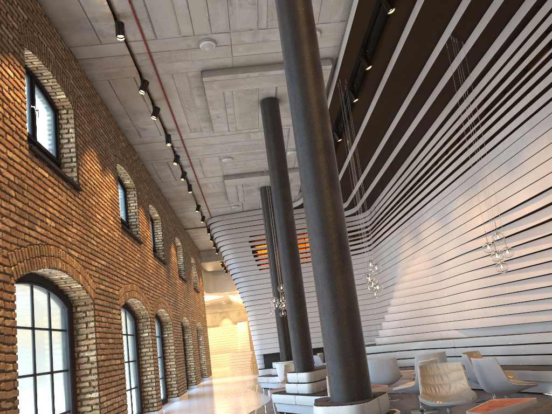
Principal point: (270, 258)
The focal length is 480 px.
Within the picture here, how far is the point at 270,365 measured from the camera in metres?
17.6

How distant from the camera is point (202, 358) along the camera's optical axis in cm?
2106

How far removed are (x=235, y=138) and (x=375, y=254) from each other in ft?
21.9

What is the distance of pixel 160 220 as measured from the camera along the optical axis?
45.3 ft

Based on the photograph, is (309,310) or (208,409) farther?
(309,310)

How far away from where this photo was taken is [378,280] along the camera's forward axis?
15.6 meters

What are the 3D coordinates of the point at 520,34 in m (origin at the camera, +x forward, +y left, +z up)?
(6.80, -3.58, 3.20)

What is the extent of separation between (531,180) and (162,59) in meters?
6.07

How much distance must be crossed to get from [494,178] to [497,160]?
305 millimetres

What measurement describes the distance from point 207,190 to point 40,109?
811cm

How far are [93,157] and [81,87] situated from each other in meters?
1.12

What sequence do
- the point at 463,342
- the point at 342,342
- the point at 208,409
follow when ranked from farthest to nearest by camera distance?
1. the point at 208,409
2. the point at 463,342
3. the point at 342,342

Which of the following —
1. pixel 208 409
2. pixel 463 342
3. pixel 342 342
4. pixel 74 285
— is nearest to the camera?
pixel 342 342

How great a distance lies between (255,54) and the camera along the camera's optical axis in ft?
26.7

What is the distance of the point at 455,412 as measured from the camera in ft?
22.3

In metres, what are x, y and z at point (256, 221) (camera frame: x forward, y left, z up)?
(17.52, 0.50, 1.37)

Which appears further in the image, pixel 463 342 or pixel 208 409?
pixel 208 409

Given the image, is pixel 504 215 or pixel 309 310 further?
pixel 309 310

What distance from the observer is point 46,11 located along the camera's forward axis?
657 centimetres

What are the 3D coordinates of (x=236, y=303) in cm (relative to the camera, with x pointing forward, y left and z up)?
(3792, 268, -362)

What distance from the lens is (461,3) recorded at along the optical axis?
6.84 m

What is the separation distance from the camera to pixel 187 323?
56.9ft

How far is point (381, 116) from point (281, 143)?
256 cm
